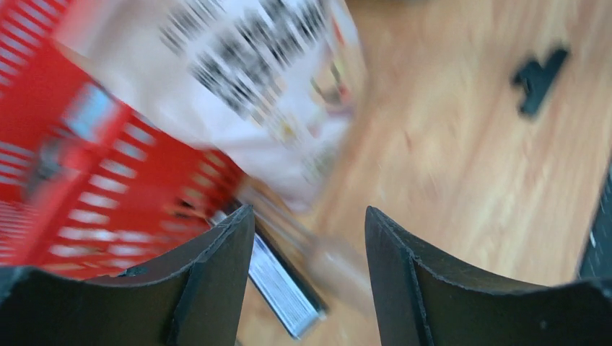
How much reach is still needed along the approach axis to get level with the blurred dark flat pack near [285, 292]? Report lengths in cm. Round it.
approx. 4 centimeters
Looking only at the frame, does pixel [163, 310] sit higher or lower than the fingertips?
lower
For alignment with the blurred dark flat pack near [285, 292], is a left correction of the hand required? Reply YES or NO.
YES
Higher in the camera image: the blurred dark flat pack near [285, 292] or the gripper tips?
the gripper tips
